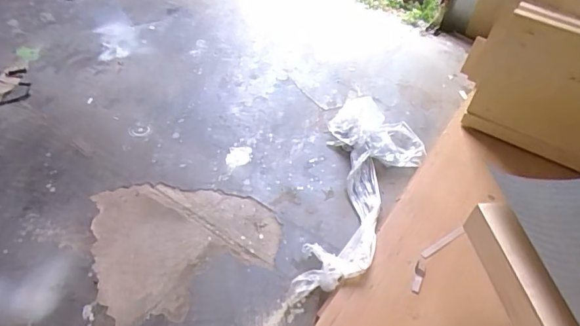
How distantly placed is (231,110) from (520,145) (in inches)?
54.29

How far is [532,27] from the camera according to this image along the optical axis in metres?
1.703

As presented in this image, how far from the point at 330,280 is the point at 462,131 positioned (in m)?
1.073

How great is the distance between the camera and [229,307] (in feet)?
5.050

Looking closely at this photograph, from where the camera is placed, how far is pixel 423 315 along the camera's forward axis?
152.8 cm

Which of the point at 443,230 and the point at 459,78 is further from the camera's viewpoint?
the point at 459,78

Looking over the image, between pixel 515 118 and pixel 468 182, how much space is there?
0.376 meters

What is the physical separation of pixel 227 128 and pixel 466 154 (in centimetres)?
112.1

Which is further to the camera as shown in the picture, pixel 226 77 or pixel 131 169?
pixel 226 77

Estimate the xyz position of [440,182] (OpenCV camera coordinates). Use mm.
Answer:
(666, 88, 1999)

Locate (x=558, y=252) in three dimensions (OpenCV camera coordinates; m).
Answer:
(0.770, 0.257, 1.299)

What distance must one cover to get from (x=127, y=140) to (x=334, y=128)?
943 millimetres

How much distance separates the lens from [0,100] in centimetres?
200.8

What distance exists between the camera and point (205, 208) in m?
1.816

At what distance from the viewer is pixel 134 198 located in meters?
1.764

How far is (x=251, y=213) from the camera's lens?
183.3 cm

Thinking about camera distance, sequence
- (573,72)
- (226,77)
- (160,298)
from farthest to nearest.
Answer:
1. (226,77)
2. (573,72)
3. (160,298)

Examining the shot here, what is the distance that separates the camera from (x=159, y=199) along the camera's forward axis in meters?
1.804

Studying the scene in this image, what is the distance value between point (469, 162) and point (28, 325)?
1816 mm

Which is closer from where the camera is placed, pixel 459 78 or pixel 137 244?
pixel 137 244

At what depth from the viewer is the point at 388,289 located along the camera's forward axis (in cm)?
158.0

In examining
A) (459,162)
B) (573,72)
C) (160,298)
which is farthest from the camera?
(459,162)

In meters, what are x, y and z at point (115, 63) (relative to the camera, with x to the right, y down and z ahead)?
(-0.918, -0.525, 2.375)
